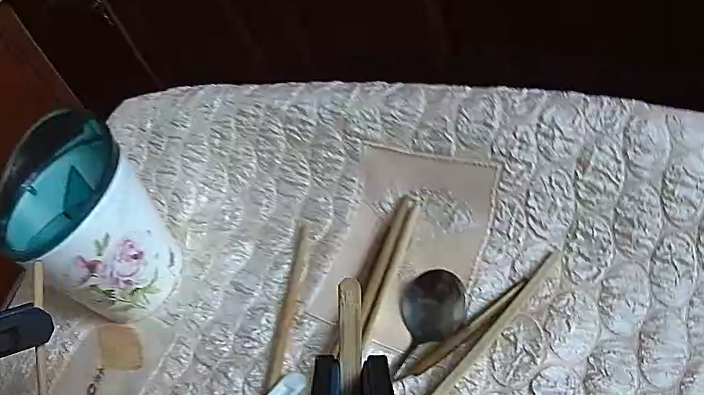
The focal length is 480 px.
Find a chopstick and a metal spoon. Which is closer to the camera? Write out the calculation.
Chopstick: pixel (297, 274), depth: about 33.2 cm
Metal spoon: pixel (432, 303), depth: about 26.9 cm
Depths: 26.9 < 33.2
Answer: metal spoon
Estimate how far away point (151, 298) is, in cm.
36.1
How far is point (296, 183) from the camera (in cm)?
37.4
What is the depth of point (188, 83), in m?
1.085
